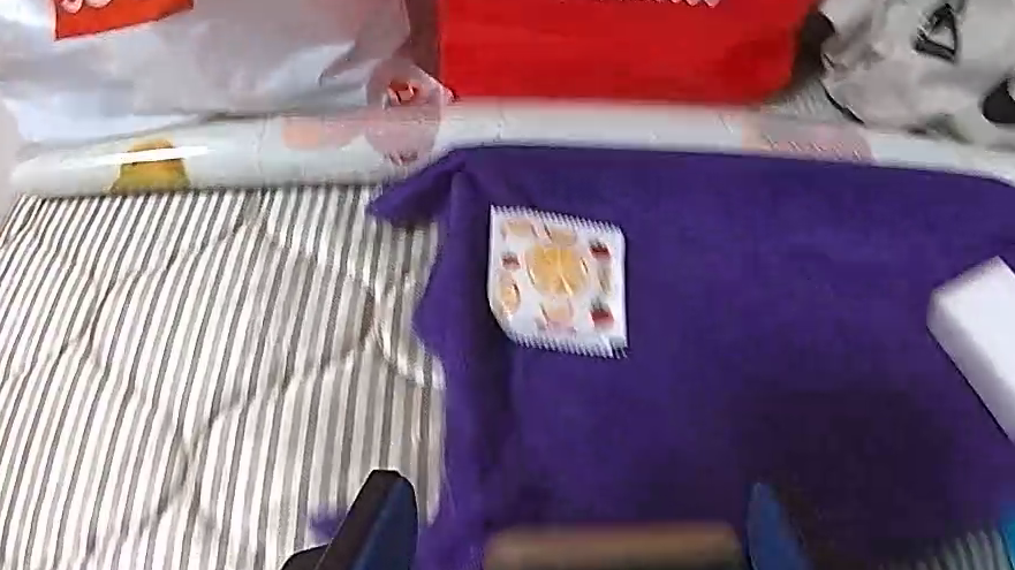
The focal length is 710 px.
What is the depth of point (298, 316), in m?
0.31
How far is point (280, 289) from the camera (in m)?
0.32
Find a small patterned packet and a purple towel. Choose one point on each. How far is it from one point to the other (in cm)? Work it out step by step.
Small patterned packet: pixel (552, 272), depth: about 31.7 cm
Purple towel: pixel (782, 356), depth: about 32.5 cm
Difference in the image plane: about 11.5 cm
Depth difference = 32.5 - 31.7 = 0.8 cm
Straight-line distance = sqrt(difference in the image plane^2 + depth difference^2) = sqrt(11.5^2 + 0.8^2) = 11.5 cm
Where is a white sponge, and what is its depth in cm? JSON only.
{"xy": [987, 319], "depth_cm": 31.3}
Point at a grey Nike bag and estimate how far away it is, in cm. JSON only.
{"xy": [969, 28], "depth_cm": 38.9}
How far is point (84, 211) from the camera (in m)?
0.33
